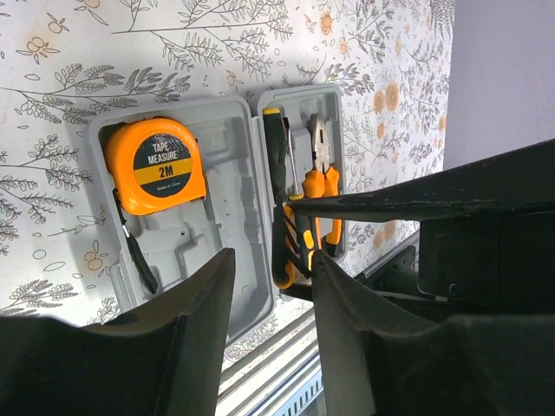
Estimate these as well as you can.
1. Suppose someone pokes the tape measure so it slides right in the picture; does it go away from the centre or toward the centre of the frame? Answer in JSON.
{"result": "toward the centre"}
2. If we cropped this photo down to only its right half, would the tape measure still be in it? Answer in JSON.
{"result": "no"}
